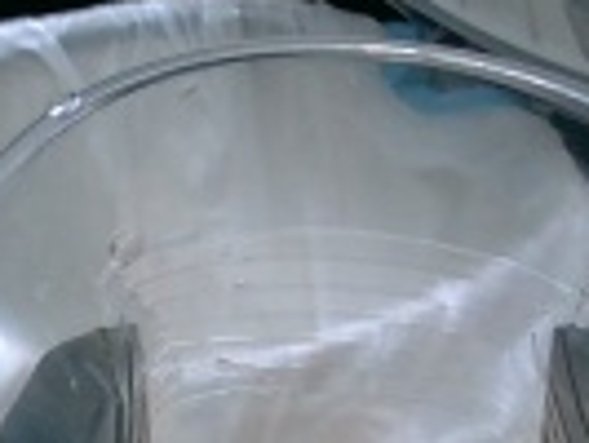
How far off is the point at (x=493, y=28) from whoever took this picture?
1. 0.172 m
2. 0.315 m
2
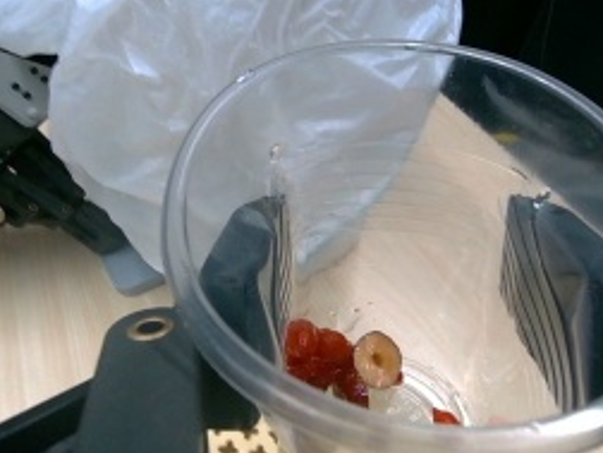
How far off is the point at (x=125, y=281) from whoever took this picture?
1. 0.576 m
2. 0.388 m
2
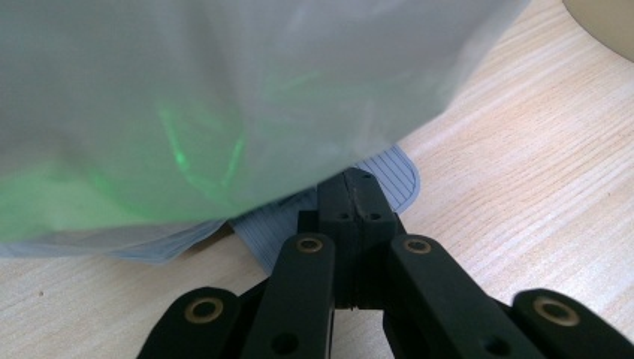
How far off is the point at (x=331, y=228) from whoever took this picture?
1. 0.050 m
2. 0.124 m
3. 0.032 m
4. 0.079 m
4
